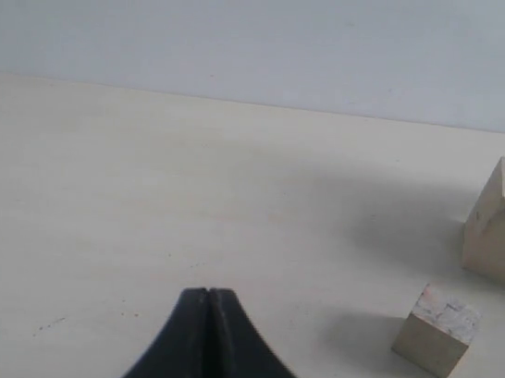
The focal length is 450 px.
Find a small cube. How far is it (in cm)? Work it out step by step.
Location: (437, 332)
Edge pixels: (418, 365), (456, 301)
Apparent size = sqrt((456 - 418)^2 + (365 - 301)^2) = 74 px
Physical size: about 5.1 cm
Depth = focal length * physical size / apparent size = 450 * 5.1 / 74 = 31.0 cm
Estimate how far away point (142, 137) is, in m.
0.55
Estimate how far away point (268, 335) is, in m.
0.33
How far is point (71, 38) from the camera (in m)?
0.62
